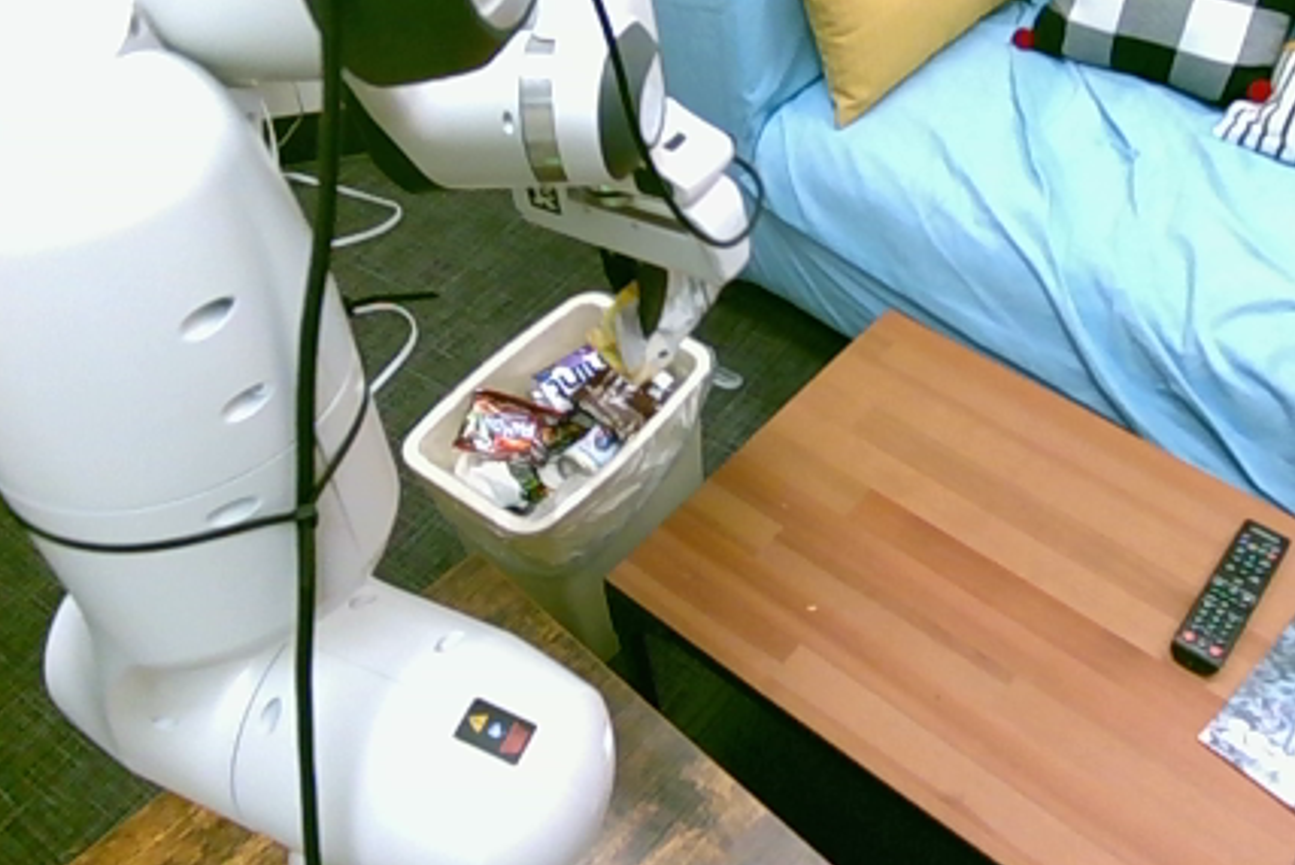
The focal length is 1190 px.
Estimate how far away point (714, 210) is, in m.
0.86
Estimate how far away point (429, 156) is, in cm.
73.1
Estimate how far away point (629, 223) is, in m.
0.91
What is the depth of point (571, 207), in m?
0.93
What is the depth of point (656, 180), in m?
0.83
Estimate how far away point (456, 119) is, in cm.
72.0
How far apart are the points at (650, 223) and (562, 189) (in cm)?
8.3
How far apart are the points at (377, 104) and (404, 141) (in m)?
0.05
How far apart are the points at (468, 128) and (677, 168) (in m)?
0.16
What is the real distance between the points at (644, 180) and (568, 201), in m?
0.11
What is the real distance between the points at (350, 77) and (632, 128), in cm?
16.9
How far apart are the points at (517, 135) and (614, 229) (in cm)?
20.2
